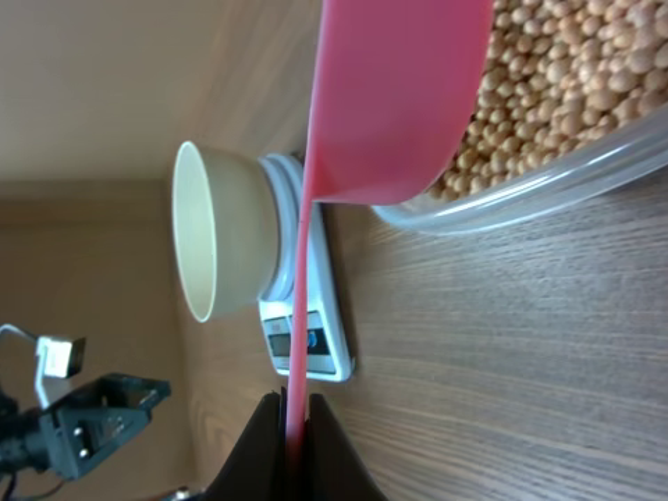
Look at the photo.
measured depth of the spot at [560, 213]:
21.1 centimeters
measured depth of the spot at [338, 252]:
38.3 centimeters
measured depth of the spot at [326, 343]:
37.9 centimeters
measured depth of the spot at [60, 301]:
101.8 centimeters
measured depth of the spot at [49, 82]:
68.4 centimeters
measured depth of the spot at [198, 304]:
44.5 centimeters
